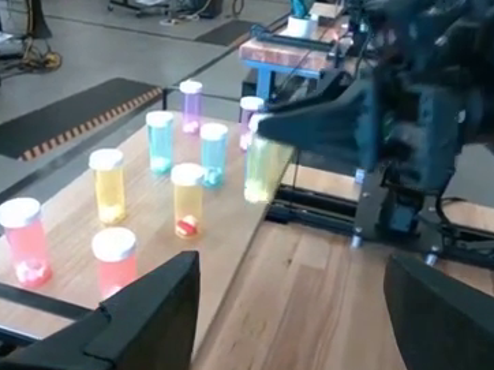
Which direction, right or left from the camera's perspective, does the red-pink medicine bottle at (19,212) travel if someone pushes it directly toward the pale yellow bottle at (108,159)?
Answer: Right.
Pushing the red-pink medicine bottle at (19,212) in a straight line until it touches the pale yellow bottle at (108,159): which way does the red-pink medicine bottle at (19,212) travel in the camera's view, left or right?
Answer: Right.
